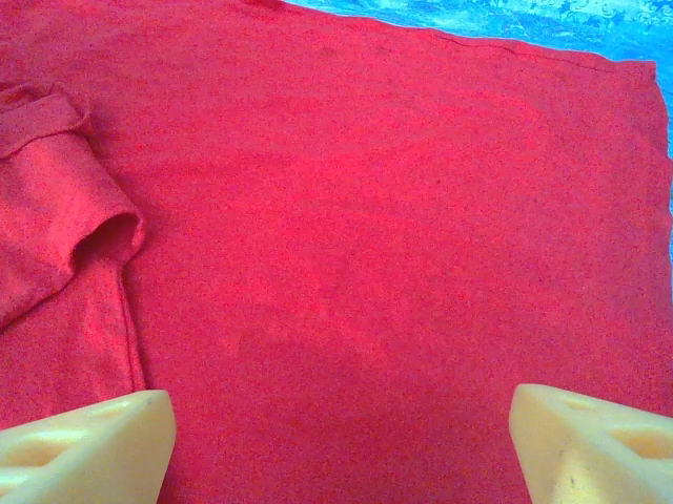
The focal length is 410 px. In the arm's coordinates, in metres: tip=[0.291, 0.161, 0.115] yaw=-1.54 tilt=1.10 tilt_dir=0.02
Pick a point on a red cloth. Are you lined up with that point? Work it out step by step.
Red cloth: pixel (407, 225)
Spot straight below the gripper: (340, 478)
Gap right in the image ≈ 0.043 m
Gap up in the image ≈ 0.134 m
Image right, in the arm's axes = (cos(yaw), sin(yaw)) = (cos(-1.54), sin(-1.54)) = (0.031, -1.000)
Image up, in the arm's axes = (-sin(yaw), cos(yaw)) = (1.000, 0.031)
Move = gap right · image right + gap up · image up = 0.043 · (0.031, -1.000) + 0.134 · (1.000, 0.031) = (0.135, -0.039) m
Goal = tip + move = (0.291, 0.161) + (0.135, -0.039) = (0.426, 0.122) m
Length of the move = √(0.135² + (-0.039)²) = 0.141 m
Lined up (within 0.02 m)? 0.141 ≥ 0.02, so no
